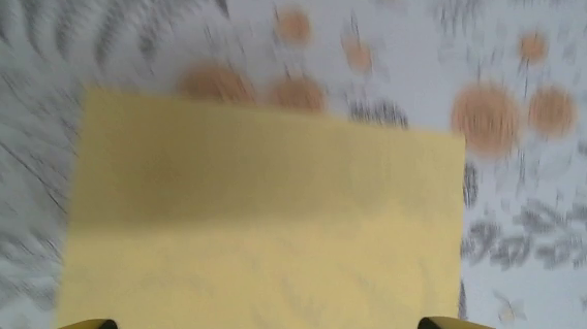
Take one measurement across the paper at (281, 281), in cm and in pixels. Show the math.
Physical size ≈ 19.4 cm
Edge pixels: (65, 258), (455, 301)
Size in pixels = √((455 - 65)² + (301 - 258)²) = 392 px
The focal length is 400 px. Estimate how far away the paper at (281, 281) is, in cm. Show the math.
Distance from the camera = focal length · physical size / size in pixels = 400 · 19.4 / 392 = 19.8 cm
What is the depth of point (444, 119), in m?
0.215
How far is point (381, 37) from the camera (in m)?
0.213
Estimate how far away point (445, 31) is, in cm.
21.9
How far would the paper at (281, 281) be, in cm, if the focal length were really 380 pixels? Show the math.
Distance from the camera = focal length · physical size / size in pixels = 380 · 19.4 / 392 = 18.8 cm
